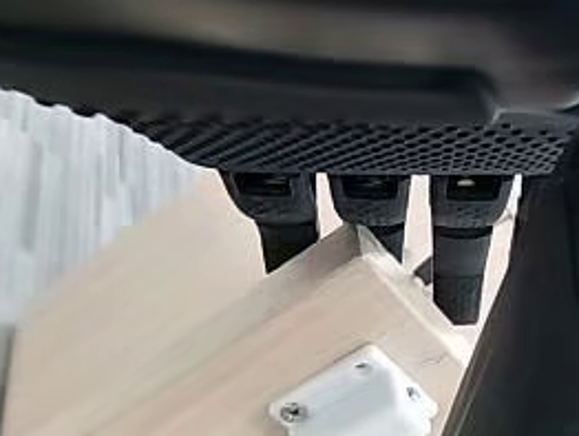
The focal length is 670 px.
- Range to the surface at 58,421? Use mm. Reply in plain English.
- Looking through the camera, the surface at 58,421 is about 181 millimetres away.
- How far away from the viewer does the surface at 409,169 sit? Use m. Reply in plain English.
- The distance from the camera to the surface at 409,169 is 0.091 metres.
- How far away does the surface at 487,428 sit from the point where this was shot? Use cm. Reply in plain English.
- The surface at 487,428 is at a depth of 6.0 centimetres.
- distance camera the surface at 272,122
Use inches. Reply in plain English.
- The estimated depth of the surface at 272,122 from the camera is 3.1 inches.
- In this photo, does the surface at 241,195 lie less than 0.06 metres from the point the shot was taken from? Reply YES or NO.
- NO
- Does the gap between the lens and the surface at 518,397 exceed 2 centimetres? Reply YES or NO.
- YES
